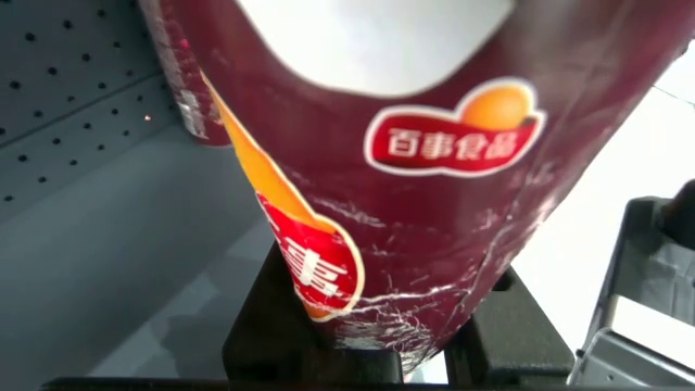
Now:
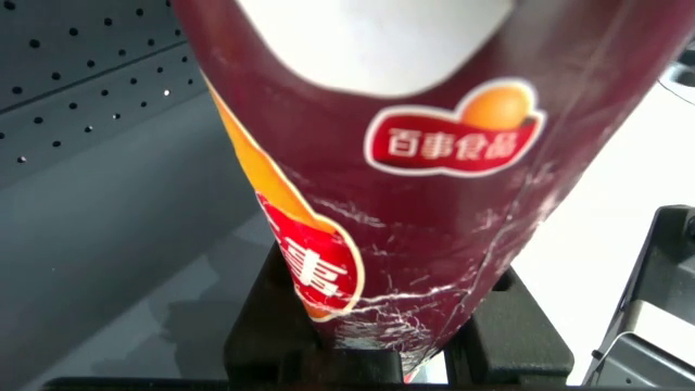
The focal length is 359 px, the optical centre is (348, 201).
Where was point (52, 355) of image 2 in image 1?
out of view
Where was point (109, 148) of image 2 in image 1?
[93, 178]
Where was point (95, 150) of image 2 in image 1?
[80, 181]
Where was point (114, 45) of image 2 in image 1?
[93, 79]
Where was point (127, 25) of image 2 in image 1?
[105, 59]
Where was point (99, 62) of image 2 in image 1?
[79, 97]
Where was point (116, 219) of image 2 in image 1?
[105, 251]
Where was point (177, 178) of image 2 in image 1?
[163, 205]
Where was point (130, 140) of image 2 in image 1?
[115, 169]
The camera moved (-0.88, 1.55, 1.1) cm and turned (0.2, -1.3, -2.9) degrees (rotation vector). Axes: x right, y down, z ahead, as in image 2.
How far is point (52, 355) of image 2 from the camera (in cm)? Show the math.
In image 1: out of view, so can't triangulate
Estimated depth ≈ 20.2 cm
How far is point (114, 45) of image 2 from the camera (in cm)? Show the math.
In image 1: (93, 79)
Lens distortion: small
Without the rotation = (93, 79) rotated by (-0.2, 1.3, 2.9) degrees = (112, 70)
Parallax in y = 70 − 45 = 25 px
Pixels from centre = 70 − 201 = -131 px
Depth = (focal length × move down − pixels from centre × move ahead) / parallax = (359 × 1.55 − (-131) × 1.1) / 25 = (556.45 − (-144.1)) / 25 = 700.55 / 25 = 28.0 cm
